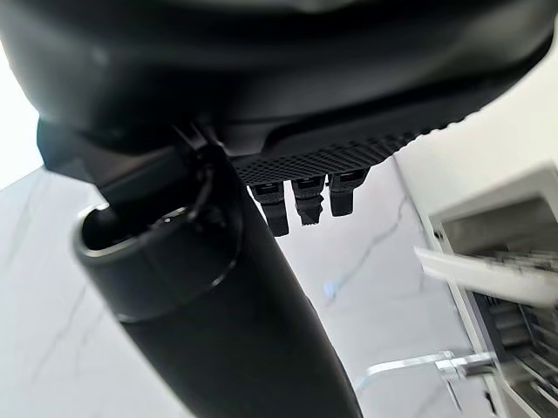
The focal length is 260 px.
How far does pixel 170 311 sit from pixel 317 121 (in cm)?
5.3

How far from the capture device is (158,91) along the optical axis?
0.05m

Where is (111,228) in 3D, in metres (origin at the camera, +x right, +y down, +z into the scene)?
(-0.035, 0.002, 0.056)

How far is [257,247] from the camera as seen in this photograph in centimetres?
6.2

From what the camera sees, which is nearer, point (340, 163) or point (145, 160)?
point (145, 160)

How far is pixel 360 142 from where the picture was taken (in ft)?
0.25

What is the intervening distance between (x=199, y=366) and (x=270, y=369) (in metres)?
0.02

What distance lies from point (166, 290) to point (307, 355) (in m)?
0.04

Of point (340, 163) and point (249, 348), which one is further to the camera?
point (340, 163)

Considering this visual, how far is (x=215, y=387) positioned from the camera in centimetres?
6.1

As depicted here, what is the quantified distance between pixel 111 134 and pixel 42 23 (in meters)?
0.02

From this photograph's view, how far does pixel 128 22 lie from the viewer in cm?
3.8

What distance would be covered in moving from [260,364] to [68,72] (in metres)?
0.07

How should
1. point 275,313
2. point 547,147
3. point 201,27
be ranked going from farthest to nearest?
point 547,147
point 275,313
point 201,27

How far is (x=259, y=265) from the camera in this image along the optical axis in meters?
0.06

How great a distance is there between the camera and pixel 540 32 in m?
0.05

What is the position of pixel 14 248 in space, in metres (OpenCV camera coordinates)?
(-0.815, 0.094, 0.806)

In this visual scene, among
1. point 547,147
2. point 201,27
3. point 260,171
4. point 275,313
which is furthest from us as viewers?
point 547,147

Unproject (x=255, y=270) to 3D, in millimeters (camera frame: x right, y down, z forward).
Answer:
(-5, 12, 60)

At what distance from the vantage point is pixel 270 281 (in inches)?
2.47

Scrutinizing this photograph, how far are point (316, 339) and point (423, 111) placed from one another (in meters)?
0.06

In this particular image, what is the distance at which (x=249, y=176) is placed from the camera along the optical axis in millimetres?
94

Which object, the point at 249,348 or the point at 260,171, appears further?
the point at 260,171
